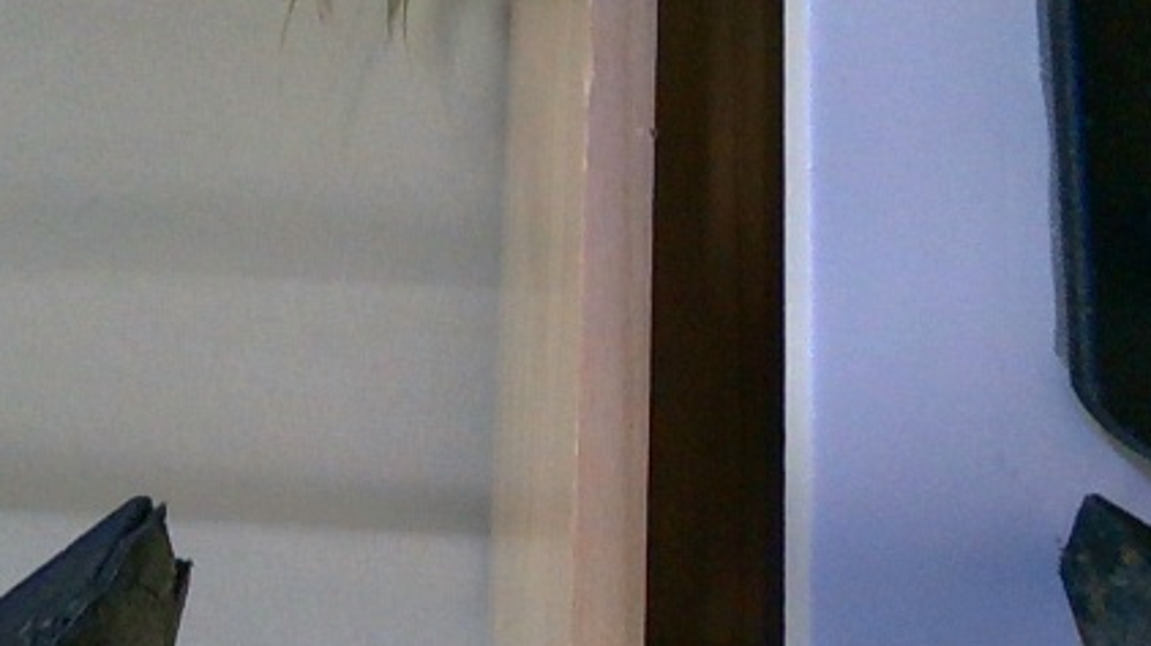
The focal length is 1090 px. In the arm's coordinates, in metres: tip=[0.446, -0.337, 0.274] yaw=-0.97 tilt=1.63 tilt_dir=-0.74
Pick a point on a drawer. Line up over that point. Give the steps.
Drawer: at (912, 358)
Where the gripper would land: (865, 532)
Offset right in the image ≈ 0.012 m
Offset up in the image ≈ -0.011 m, after correcting for the viewing angle (in raw pixels, the point is above the landing spot)
Image right, in the arm's axes = (cos(yaw), sin(yaw)) = (cos(-0.97), sin(-0.97)) = (0.565, -0.825)
Image up, in the arm's axes = (-sin(yaw), cos(yaw)) = (0.825, 0.565)
Move = offset right × image right + offset up × image up = 0.012 × (0.565, -0.825) + (-0.011) × (0.825, 0.565) = (-0.002, -0.016) m
Goal = tip + move = (0.446, -0.337) + (-0.002, -0.016) = (0.444, -0.353) m
Distance to move = √((-0.002)² + (-0.016)²) = 0.016 m
Already lined up (within 0.02 m)? 0.016 < 0.02, so yes
